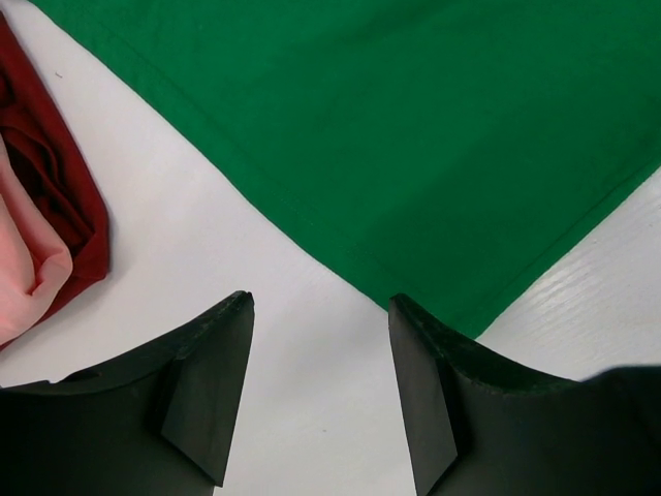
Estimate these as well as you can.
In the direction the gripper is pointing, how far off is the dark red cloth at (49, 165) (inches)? 5.2 inches
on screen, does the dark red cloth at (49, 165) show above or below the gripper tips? above
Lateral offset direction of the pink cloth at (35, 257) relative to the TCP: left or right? left
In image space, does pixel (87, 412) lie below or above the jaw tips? below
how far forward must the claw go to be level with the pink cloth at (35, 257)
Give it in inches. 2.9 inches
